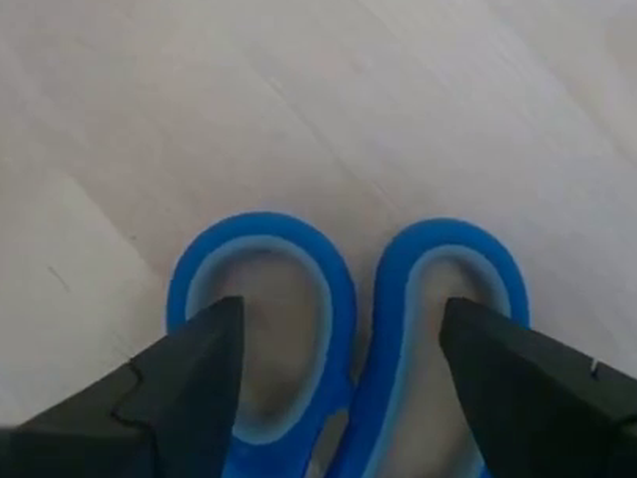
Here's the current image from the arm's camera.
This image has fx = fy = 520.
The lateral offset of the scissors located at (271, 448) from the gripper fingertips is 2cm to the left.
